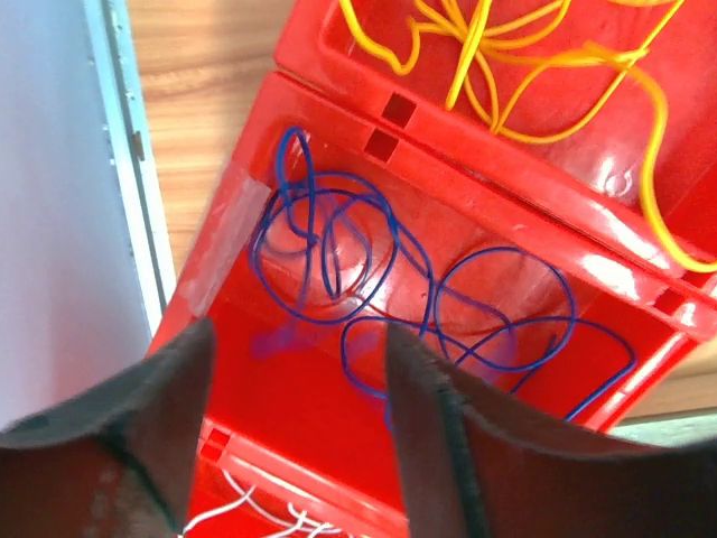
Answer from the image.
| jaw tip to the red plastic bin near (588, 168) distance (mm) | 135 |
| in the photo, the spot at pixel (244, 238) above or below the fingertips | above |
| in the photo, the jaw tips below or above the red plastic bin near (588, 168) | below |
